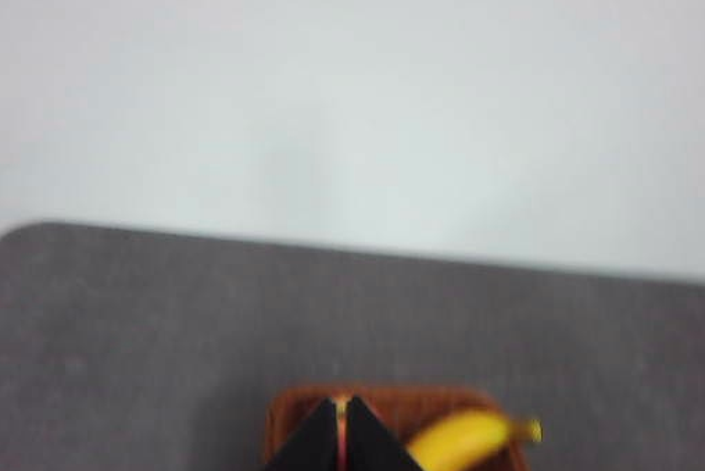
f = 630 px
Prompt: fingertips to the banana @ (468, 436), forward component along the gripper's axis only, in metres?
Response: Close to 0.304 m.

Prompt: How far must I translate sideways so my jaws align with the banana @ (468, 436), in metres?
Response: 0.096 m right, more or less.

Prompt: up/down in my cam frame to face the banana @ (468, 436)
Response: Go down to aim at the banana @ (468, 436).

